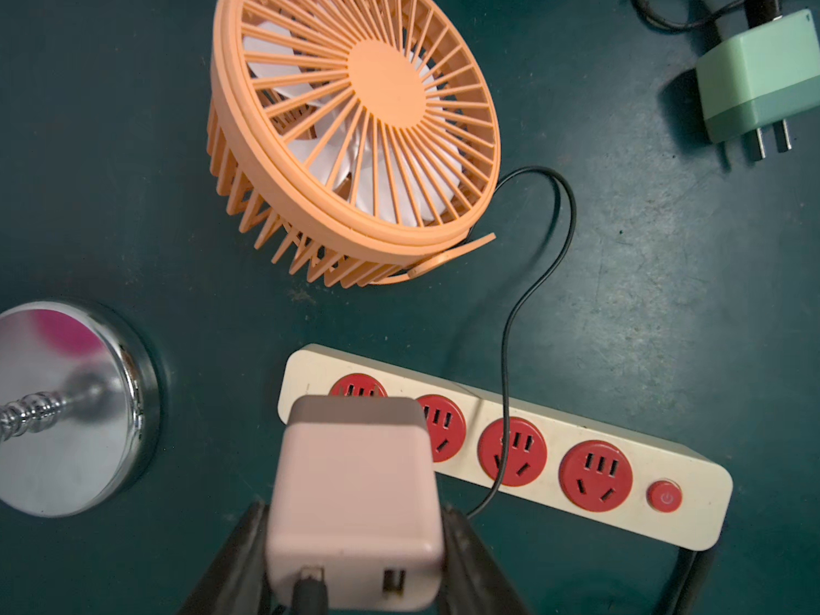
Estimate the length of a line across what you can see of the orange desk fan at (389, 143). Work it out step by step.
True size ~ 12.8 cm
Edges: (208, 143), (499, 143)
Size in the image = 499 - 208 = 291 px
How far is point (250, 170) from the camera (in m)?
0.129
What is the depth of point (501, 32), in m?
0.227
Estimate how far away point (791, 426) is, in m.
0.214
